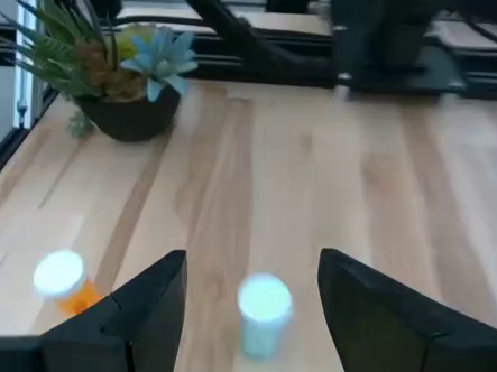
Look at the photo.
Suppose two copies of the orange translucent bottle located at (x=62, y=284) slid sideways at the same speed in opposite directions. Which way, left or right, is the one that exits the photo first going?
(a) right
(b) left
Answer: (b)
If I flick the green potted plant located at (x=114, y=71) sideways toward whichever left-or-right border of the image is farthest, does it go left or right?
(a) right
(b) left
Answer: (a)
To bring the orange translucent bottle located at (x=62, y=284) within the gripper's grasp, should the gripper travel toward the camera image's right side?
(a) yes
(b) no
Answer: (b)
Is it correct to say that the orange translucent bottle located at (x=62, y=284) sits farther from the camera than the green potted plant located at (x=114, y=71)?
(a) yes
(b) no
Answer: (b)
